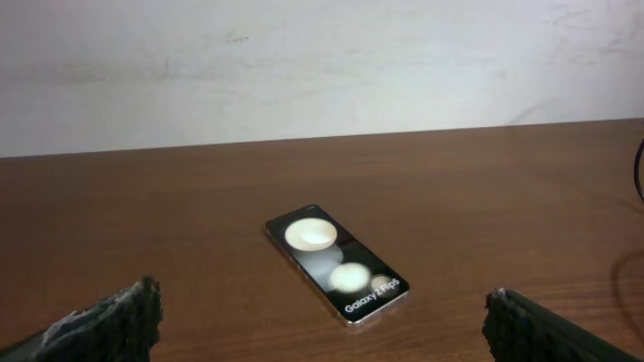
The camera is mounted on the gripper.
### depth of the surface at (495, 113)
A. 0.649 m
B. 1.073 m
A

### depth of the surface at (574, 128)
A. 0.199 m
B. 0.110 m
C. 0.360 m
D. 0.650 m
D

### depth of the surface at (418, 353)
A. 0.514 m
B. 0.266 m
B

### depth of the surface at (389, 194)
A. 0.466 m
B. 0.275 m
A

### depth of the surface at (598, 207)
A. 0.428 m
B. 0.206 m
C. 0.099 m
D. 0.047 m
A

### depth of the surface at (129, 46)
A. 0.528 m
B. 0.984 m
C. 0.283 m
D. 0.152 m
A

